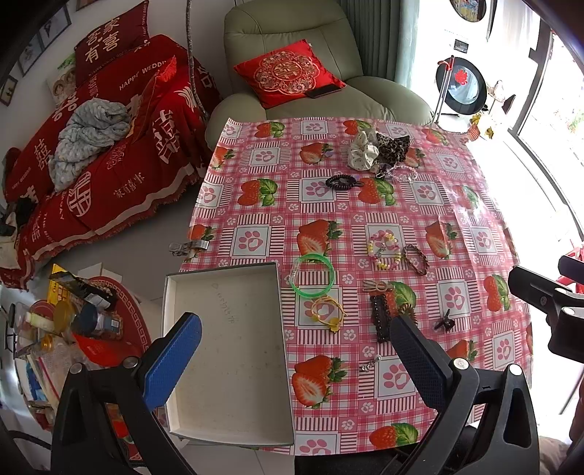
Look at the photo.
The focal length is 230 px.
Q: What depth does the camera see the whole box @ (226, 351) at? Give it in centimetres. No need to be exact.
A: Somewhere near 33cm.
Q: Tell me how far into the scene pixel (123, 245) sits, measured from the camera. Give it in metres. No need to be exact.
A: It's roughly 1.11m from the lens.
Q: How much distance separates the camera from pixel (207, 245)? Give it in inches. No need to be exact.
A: Pixel (207, 245) sits about 17in away.
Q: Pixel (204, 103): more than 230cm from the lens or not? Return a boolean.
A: false
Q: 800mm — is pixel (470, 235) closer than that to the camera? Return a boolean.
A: true
